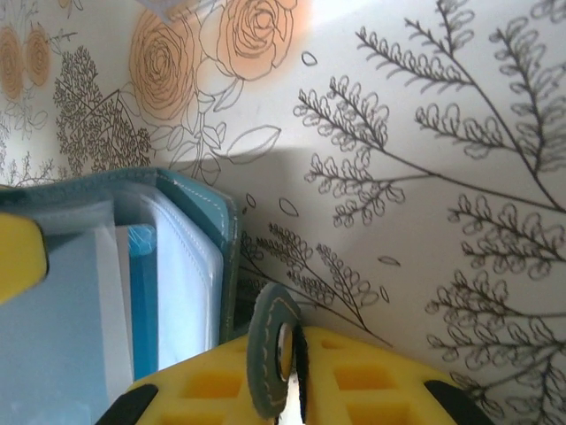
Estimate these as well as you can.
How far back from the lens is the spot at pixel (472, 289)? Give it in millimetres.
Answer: 68 millimetres
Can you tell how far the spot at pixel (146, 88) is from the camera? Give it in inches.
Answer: 4.8 inches
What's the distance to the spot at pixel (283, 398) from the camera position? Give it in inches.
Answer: 2.7 inches
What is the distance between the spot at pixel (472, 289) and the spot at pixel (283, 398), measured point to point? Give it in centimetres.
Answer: 4.3 centimetres
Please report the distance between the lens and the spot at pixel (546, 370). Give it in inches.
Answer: 2.4 inches
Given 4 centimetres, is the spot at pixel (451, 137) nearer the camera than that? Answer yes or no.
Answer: no
